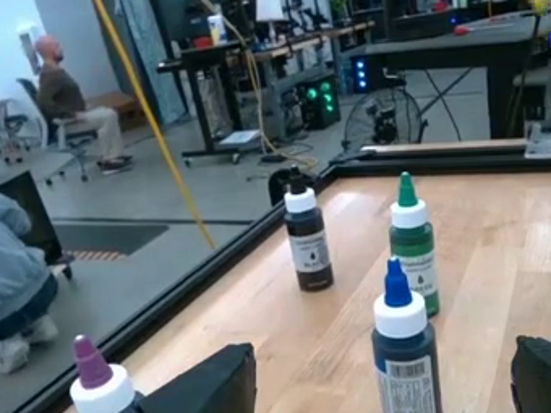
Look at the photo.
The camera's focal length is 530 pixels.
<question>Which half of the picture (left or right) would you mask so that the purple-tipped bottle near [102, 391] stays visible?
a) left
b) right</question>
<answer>b)</answer>
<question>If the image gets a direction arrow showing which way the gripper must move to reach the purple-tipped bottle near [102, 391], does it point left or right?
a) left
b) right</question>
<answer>a)</answer>
